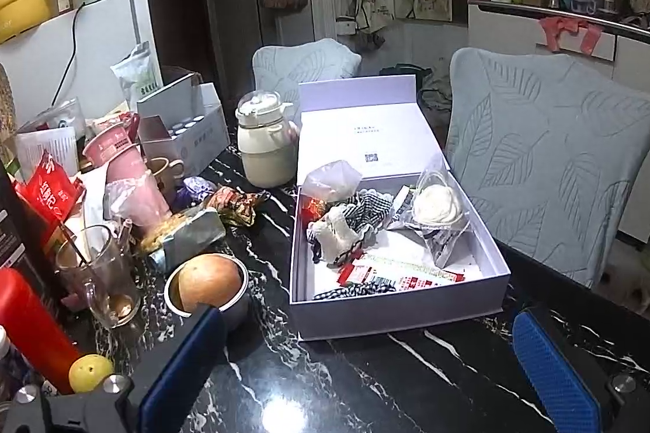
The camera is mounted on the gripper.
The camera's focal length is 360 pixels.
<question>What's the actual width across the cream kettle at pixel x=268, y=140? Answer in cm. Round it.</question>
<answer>10 cm wide.</answer>
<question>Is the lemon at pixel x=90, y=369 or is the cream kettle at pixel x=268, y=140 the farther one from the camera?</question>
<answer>The cream kettle is the more distant one.</answer>
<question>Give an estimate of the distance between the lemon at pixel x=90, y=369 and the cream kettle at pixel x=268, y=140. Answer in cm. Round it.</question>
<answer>My estimate is 43 cm.</answer>
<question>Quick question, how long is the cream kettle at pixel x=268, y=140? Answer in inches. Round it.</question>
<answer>I'd guess 7 in.</answer>
